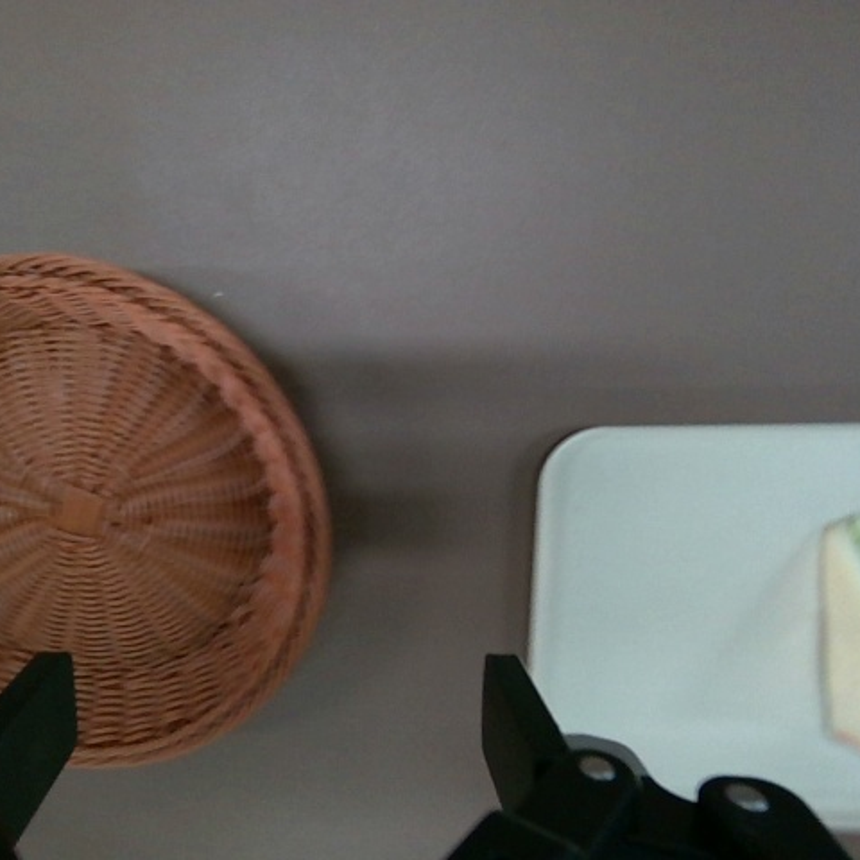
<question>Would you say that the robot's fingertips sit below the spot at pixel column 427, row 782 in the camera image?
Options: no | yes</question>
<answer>no</answer>
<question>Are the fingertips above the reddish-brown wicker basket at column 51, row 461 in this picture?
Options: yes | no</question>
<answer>no</answer>
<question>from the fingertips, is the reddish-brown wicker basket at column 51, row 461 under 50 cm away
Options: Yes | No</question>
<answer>Yes</answer>
